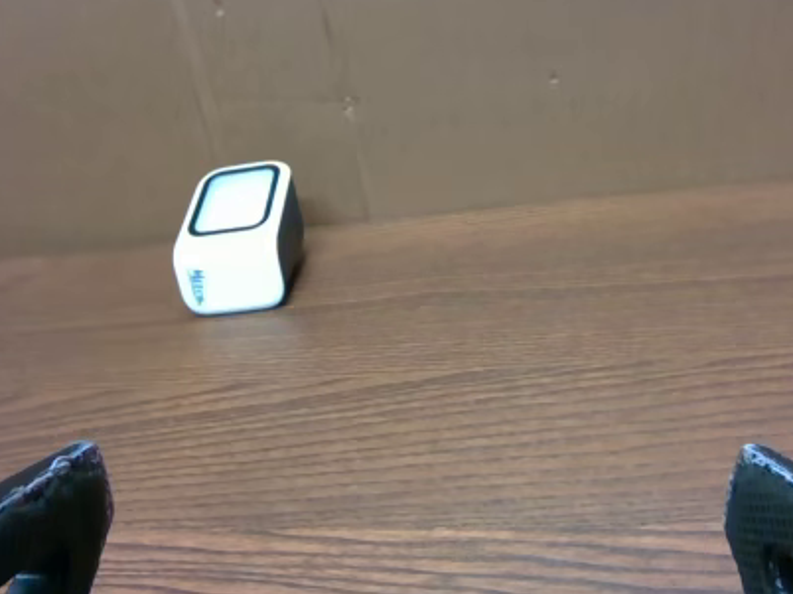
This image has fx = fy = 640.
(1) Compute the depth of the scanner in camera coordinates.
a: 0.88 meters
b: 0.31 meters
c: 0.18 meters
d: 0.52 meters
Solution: d
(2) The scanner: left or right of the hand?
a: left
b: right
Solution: a
